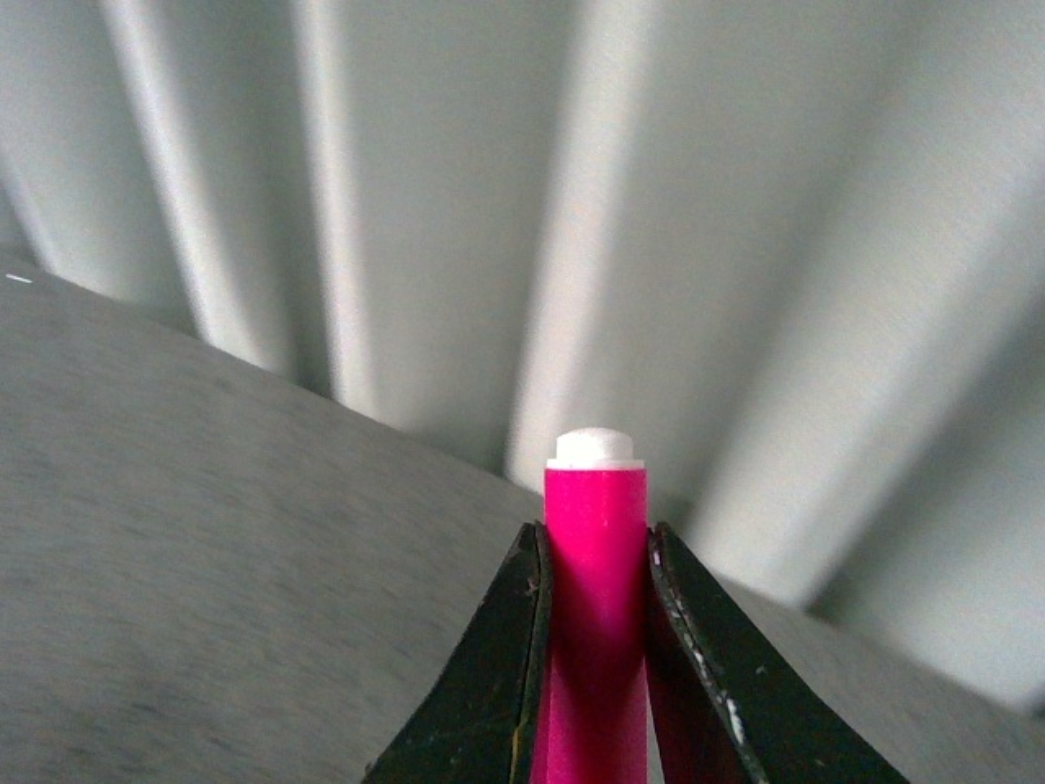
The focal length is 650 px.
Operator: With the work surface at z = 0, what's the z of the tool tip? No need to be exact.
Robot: 220 millimeters
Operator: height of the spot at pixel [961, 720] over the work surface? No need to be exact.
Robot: 0 millimeters
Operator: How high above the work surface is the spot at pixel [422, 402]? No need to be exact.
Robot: 20 millimeters
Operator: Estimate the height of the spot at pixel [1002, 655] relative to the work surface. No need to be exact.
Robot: 27 millimeters
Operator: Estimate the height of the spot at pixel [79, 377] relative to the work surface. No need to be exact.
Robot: 0 millimeters
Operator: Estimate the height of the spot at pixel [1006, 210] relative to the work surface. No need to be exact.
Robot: 234 millimeters
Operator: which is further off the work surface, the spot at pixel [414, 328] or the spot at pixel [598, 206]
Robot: the spot at pixel [598, 206]
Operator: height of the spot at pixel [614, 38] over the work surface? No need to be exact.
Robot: 252 millimeters
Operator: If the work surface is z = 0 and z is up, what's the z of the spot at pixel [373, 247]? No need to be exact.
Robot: 136 millimeters
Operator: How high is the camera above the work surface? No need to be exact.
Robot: 302 millimeters
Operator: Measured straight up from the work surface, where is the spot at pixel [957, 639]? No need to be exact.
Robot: 16 millimeters
